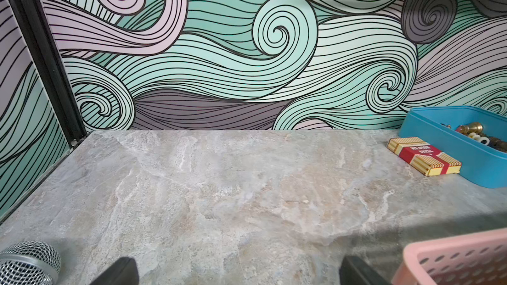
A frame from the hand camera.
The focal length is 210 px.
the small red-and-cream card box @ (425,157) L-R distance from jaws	Right: 34 cm.
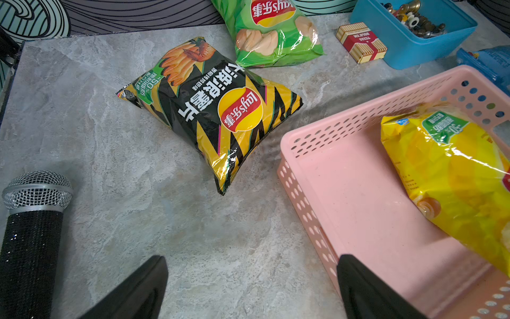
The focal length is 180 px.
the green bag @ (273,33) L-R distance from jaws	Right: 4 cm.
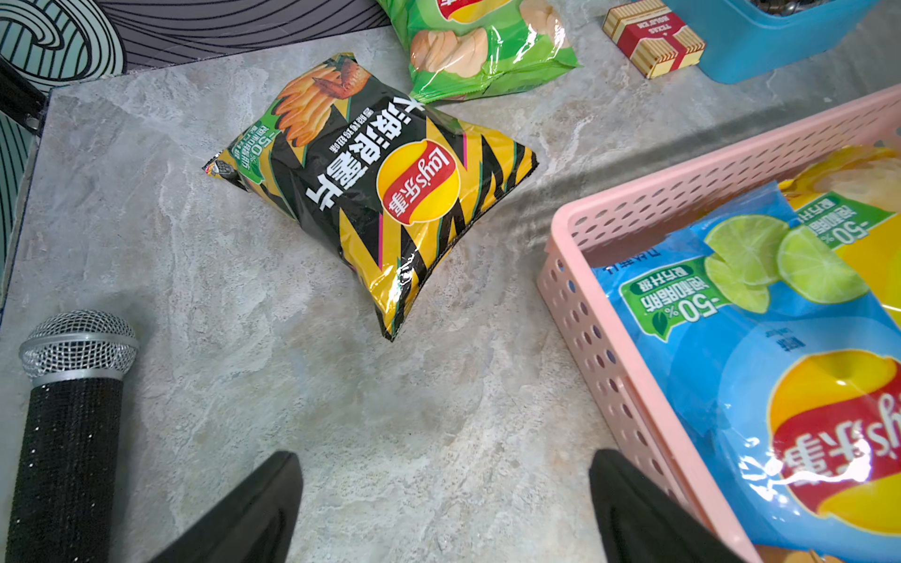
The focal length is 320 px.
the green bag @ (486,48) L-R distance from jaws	Right: 4 cm.
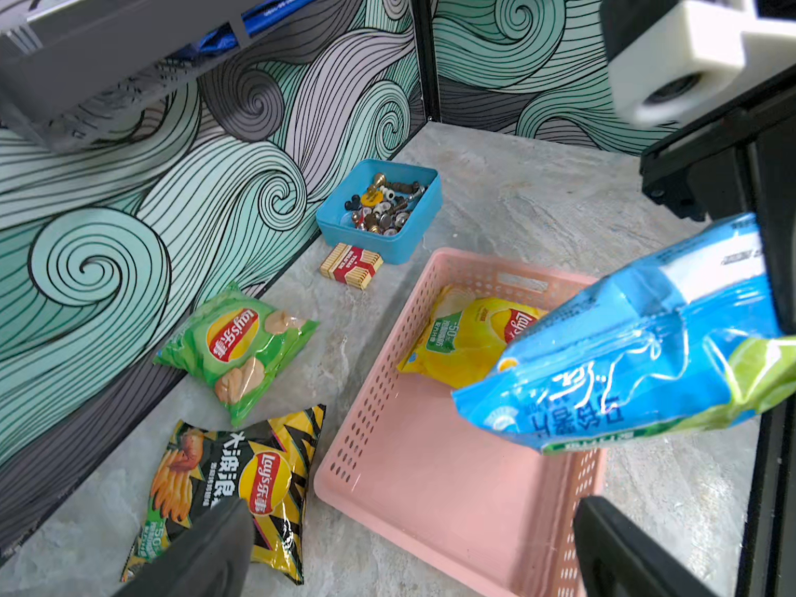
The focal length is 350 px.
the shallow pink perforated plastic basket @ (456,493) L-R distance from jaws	Right: 5 cm.
